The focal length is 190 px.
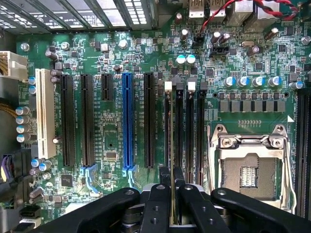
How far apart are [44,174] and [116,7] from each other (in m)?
0.175

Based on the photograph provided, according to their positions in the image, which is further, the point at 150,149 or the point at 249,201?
the point at 150,149

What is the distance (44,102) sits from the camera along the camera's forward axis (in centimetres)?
18.0

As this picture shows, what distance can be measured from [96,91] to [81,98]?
0.016m

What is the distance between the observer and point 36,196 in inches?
7.65

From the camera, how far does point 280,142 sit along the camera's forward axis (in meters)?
0.176

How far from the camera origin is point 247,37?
0.588 feet

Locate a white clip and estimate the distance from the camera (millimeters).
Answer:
[168,86], 167 millimeters

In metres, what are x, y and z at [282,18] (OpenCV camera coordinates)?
(0.117, -0.092, 0.174)

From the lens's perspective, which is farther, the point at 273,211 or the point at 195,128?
the point at 195,128

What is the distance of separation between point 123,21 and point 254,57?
0.414 ft

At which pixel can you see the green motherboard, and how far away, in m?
(112, 140), 0.192 m

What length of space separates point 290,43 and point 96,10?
176mm

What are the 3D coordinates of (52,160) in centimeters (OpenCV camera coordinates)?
(-10.7, 4.4, 19.8)

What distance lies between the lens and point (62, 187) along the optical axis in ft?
0.653

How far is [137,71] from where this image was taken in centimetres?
18.7

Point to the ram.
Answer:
[171, 130]

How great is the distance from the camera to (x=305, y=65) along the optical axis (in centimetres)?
17.7

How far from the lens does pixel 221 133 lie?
0.184 metres

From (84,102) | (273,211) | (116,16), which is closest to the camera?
(273,211)
